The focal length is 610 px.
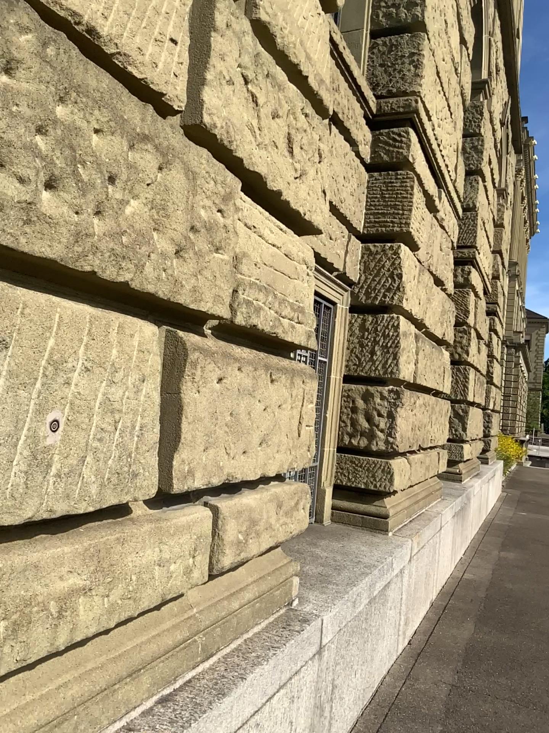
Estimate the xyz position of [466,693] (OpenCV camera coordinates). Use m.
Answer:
(1.09, 1.90, 3.47)

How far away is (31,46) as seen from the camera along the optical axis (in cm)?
112

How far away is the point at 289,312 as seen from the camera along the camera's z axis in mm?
2332

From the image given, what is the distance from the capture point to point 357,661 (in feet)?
9.80

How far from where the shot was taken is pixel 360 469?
424 cm

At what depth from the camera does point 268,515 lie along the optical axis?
227 cm

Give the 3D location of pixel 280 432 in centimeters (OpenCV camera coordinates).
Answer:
(3, 27, 227)

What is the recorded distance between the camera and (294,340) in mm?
2406

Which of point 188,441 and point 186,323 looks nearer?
point 188,441

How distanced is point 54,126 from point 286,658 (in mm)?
1825

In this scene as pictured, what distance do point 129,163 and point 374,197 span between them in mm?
3164

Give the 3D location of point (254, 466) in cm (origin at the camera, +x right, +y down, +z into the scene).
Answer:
(-6, 36, 203)

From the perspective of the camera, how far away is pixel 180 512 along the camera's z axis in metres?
1.69

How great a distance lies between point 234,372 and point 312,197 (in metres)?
0.98

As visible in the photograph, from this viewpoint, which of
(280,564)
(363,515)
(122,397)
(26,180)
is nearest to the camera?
(26,180)

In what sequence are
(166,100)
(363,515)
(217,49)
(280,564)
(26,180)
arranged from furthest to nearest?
(363,515) > (280,564) > (217,49) > (166,100) > (26,180)

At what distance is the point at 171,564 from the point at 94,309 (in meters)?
0.71

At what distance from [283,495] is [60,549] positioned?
124 cm

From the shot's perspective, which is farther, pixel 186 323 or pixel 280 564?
pixel 280 564

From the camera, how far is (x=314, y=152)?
2.54 metres

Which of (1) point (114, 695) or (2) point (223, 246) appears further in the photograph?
(2) point (223, 246)

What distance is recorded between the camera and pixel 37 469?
1.18 metres

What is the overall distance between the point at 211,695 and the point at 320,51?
247cm
